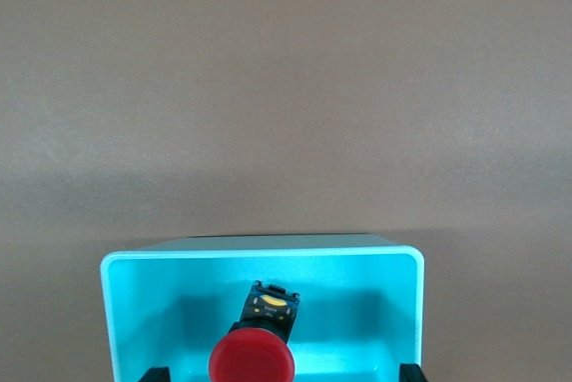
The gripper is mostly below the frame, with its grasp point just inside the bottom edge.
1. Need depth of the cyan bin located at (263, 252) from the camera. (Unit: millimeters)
174
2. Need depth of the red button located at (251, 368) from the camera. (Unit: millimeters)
170
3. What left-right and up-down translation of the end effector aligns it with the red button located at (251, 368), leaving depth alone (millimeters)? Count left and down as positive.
16, 0
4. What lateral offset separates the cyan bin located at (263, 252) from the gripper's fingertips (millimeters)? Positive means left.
11
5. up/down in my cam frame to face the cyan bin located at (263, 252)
up
